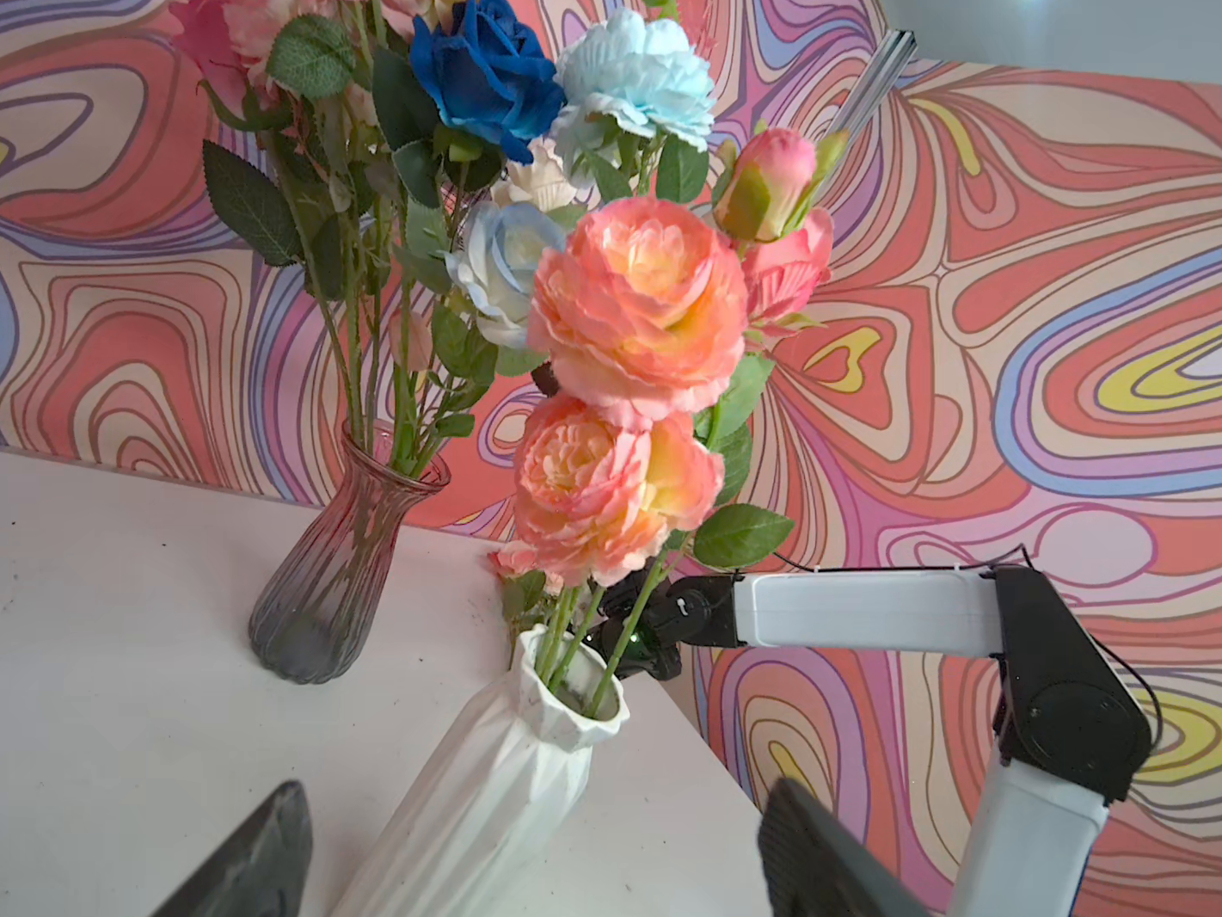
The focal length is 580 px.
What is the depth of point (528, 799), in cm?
29.3
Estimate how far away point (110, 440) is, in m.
0.623
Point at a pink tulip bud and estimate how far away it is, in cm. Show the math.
Position in the image: (775, 164)
Endpoints: (732, 168), (797, 203)
Apparent size = sqrt((797 - 732)^2 + (203 - 168)^2) = 74 px
Physical size ≈ 2.2 cm
Distance from the camera = focal length * physical size / apparent size = 580 * 2.2 / 74 = 17.2 cm
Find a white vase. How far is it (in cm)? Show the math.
Position in the image: (500, 784)
Endpoints: (409, 790), (519, 871)
Apparent size = sqrt((519 - 409)^2 + (871 - 790)^2) = 137 px
Physical size ≈ 7.5 cm
Distance from the camera = focal length * physical size / apparent size = 580 * 7.5 / 137 = 31.8 cm
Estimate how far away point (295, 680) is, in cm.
51.2
